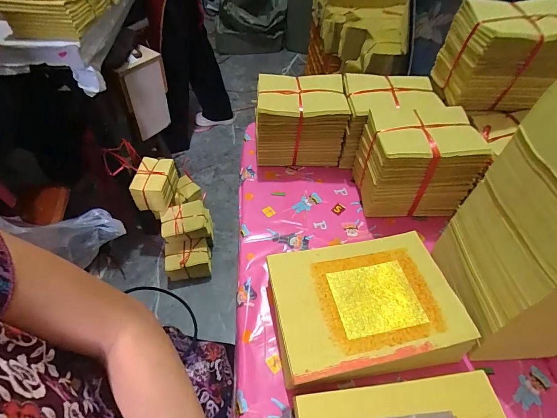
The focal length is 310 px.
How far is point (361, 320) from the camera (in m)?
0.397
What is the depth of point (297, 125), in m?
0.553
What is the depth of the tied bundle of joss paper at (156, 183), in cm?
120.3
